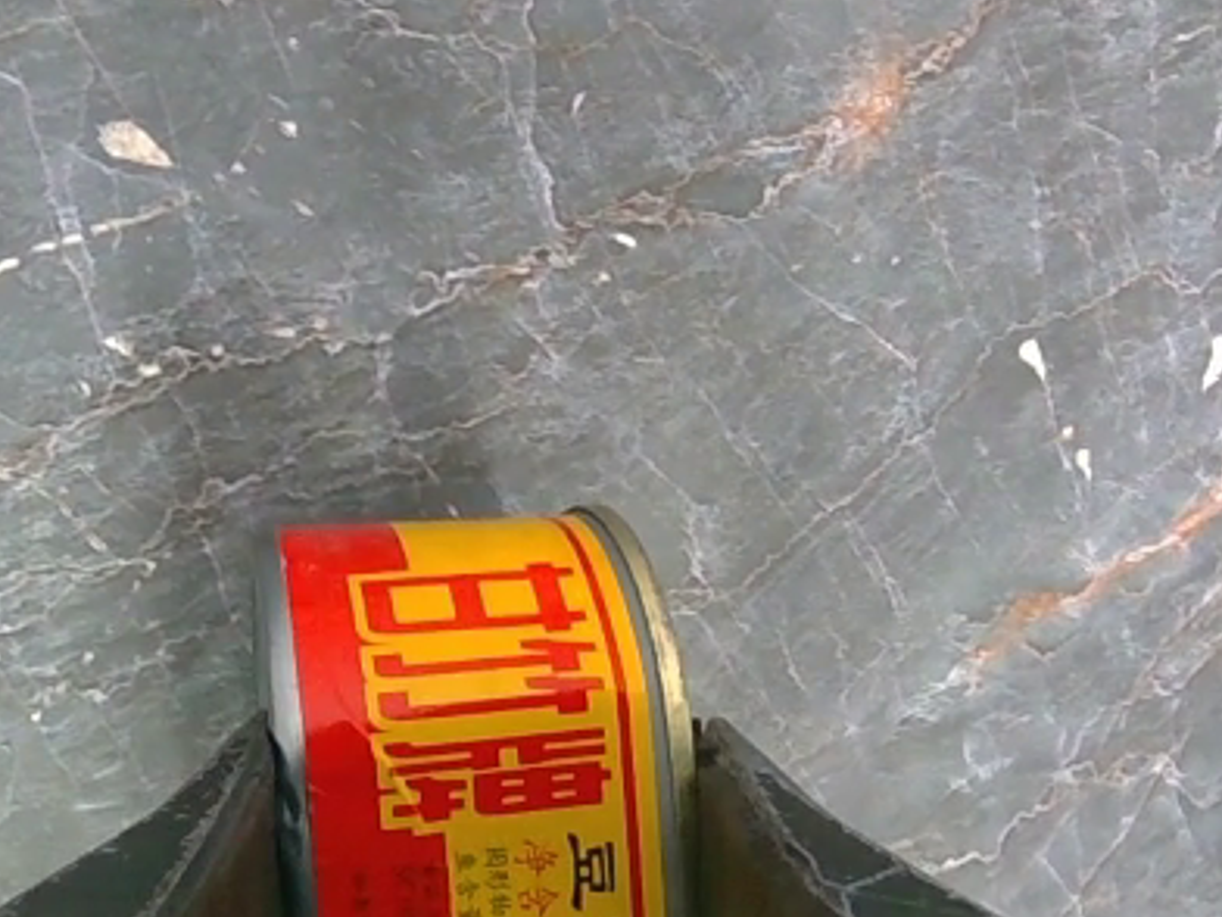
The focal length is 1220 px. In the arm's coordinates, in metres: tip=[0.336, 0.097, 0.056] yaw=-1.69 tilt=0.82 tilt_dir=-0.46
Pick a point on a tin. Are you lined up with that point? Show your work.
Tin: pixel (472, 678)
Spot straight below the gripper: (502, 758)
Error right in the picture ≈ -0.009 m
Error up in the picture ≈ 0.013 m
Picture right, in the arm's axes = (cos(yaw), sin(yaw)) = (cos(-1.69), sin(-1.69)) = (-0.119, -0.993)
Picture up, in the arm's axes = (-sin(yaw), cos(yaw)) = (0.993, -0.119)
Move = error right × picture right + error up × picture up = -0.009 × (-0.119, -0.993) + 0.013 × (0.993, -0.119) = (0.014, 0.007) m
New position = tip + move = (0.336, 0.097) + (0.014, 0.007) = (0.350, 0.104) m
Distance to move = √(0.014² + 0.007²) = 0.016 m
Lined up (within 0.02 m)? 0.016 < 0.02, so yes
